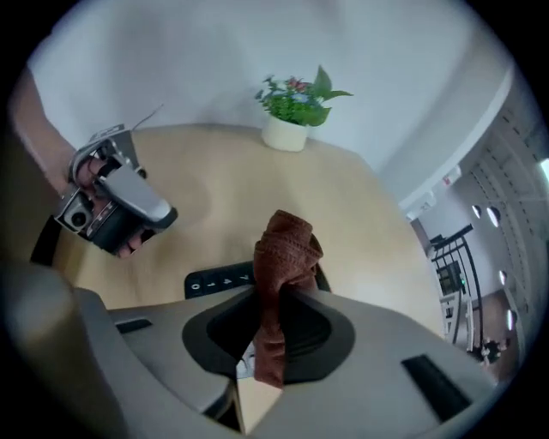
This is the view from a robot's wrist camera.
pixel of the dark calculator ... (212, 279)
estimated depth of the brown cloth ... 9.6 centimeters
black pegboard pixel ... no black pegboard in this image
estimated depth of point (340, 127) ... 44.4 centimeters
